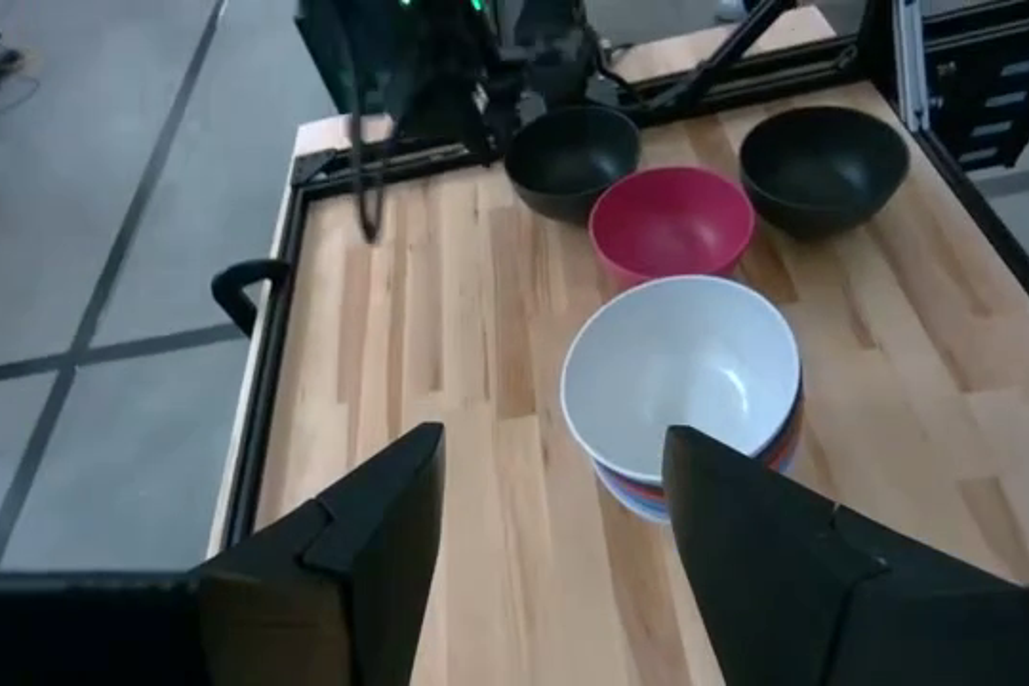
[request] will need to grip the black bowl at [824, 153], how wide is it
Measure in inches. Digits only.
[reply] 6.0
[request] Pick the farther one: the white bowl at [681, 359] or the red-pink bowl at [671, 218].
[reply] red-pink bowl
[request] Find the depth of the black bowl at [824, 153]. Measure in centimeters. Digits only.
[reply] 63.2
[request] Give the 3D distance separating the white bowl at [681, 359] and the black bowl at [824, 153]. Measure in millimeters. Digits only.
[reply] 344
